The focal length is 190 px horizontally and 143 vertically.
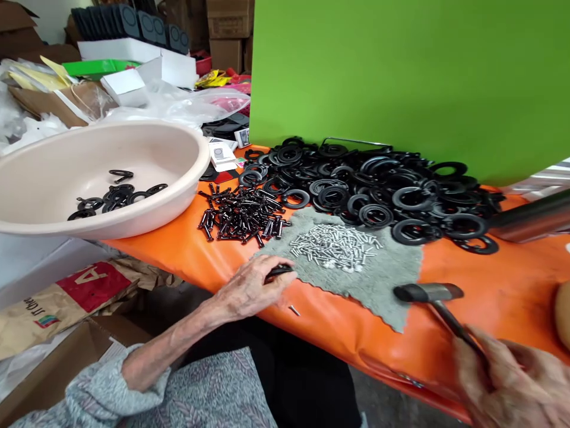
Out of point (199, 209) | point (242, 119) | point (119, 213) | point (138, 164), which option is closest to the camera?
point (119, 213)

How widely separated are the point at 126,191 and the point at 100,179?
0.349 feet

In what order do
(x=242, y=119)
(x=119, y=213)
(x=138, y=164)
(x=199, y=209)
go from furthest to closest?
(x=242, y=119)
(x=138, y=164)
(x=199, y=209)
(x=119, y=213)

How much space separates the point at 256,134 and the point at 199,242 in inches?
17.27

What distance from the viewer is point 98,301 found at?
42.2 cm

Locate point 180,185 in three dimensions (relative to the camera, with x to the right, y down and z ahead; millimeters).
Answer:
(-147, -57, 239)

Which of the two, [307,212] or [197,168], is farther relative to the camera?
[307,212]

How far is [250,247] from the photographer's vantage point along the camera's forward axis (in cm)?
34.5

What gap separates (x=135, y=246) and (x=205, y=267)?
15.7 cm

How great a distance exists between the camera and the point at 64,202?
12.45 inches

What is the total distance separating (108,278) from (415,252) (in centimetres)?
82.1

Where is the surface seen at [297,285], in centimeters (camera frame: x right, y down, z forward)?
(1.7, 14.8, 31.4)

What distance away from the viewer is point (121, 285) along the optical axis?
1.603ft

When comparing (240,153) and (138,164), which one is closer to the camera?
(138,164)

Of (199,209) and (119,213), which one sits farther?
(199,209)

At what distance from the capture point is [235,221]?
354mm

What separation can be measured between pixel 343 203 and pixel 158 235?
0.383m

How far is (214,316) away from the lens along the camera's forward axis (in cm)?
18.5

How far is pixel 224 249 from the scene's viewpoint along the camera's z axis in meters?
0.329

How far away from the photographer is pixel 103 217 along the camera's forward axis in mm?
175

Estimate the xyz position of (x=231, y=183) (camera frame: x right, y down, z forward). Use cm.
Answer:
(-13.2, -10.1, 45.1)

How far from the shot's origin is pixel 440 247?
17.18 inches

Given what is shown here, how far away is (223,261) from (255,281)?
113 mm
